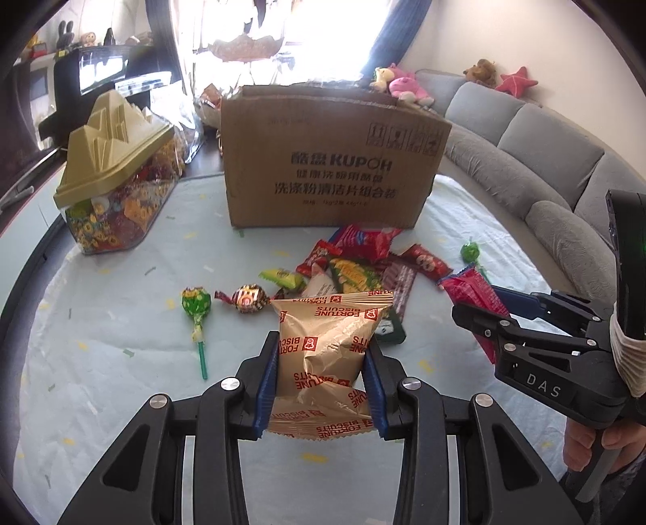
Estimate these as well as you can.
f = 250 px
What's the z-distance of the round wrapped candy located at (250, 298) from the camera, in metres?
around 0.193 metres
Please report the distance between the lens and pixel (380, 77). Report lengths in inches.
around 73.0 inches
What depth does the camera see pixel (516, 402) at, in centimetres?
around 15.1 centimetres
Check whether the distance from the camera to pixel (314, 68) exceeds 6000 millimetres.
no
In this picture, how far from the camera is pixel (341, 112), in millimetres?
around 187 millimetres
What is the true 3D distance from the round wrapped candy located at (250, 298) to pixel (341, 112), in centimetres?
around 17.9 centimetres
